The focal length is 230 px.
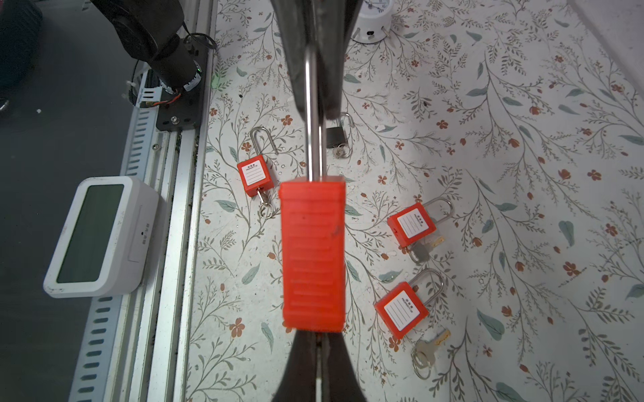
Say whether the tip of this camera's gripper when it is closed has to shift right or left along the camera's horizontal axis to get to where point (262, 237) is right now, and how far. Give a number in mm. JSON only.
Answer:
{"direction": "left", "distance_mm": 76}

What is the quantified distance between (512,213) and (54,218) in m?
0.646

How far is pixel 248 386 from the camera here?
250 millimetres

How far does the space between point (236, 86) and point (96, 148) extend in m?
0.246

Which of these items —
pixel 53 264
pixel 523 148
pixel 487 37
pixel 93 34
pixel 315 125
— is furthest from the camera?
pixel 93 34

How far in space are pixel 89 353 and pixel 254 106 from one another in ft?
1.227

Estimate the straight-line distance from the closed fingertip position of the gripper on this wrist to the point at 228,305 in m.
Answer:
0.230

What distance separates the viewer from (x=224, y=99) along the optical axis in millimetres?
394

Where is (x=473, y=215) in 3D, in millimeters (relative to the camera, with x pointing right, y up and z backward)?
(208, -27, -305)

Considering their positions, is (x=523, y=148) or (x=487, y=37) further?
(x=487, y=37)

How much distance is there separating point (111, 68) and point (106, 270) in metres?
0.386

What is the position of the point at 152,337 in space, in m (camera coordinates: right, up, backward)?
(-0.204, -0.163, -0.275)

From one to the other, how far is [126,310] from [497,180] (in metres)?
0.518

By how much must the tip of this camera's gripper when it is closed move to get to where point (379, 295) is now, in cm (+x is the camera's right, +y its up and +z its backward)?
(7.4, -6.6, -18.2)

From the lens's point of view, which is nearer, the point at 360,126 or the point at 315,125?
the point at 315,125

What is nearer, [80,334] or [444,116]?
[80,334]

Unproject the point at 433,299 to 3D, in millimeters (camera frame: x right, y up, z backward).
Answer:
(137, -118, -271)

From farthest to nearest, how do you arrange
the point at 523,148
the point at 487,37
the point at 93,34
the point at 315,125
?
the point at 93,34 > the point at 487,37 > the point at 523,148 > the point at 315,125

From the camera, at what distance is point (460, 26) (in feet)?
1.418

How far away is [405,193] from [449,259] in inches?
3.82

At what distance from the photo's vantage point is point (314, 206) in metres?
0.067

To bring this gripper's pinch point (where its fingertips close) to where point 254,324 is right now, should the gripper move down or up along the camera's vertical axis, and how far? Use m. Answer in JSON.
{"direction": "down", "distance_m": 0.096}

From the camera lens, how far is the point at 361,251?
0.295m

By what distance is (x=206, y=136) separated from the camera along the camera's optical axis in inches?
14.53

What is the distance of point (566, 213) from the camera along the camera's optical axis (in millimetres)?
302

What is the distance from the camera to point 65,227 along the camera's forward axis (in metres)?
0.266

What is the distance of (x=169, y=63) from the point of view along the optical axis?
13.48 inches
